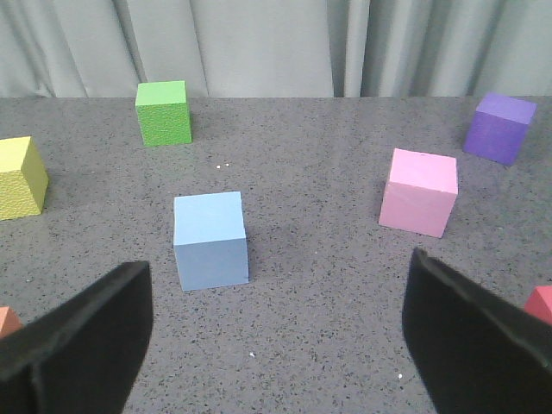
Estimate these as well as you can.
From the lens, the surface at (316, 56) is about 628 mm away.
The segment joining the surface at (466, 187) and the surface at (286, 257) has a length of 236 mm.
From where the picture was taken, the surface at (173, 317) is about 357 mm away.
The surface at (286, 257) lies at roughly 409 mm from the camera.
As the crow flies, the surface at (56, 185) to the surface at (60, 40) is 245 mm.
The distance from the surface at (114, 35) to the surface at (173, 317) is 422 mm.
